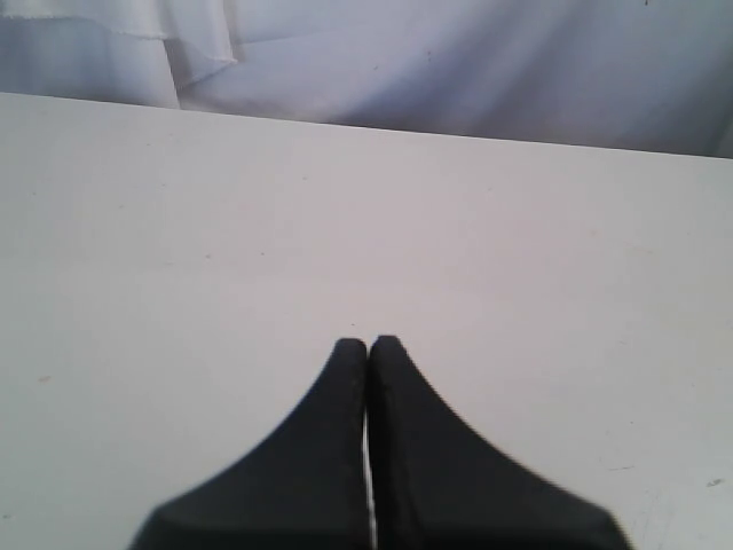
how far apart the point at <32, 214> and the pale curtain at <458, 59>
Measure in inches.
22.3 in

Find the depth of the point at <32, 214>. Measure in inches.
19.2 in

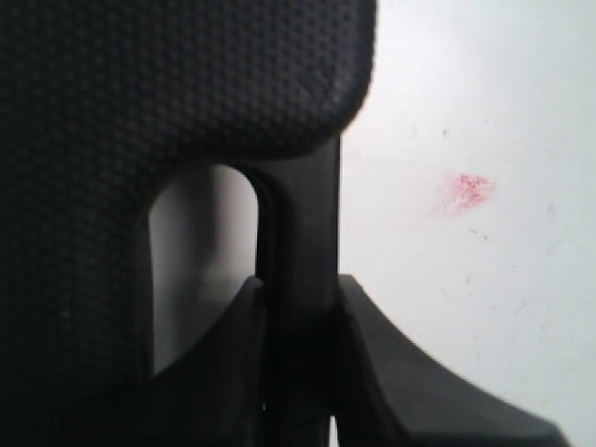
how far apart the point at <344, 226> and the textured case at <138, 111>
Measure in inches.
3.5 in

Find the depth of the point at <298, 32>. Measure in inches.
2.7 in

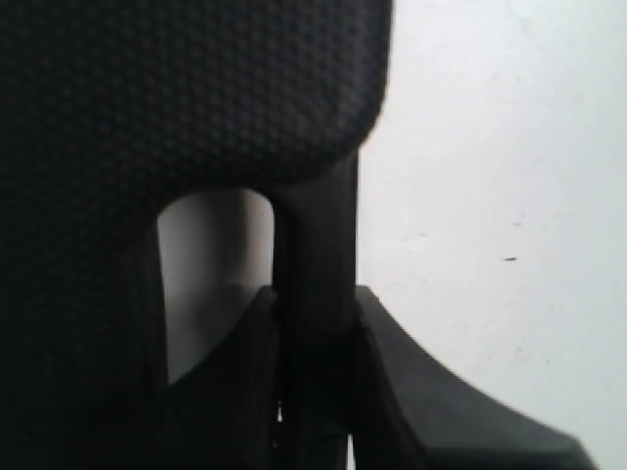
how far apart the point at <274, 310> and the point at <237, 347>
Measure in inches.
0.7 in

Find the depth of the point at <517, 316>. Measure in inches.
6.0 in

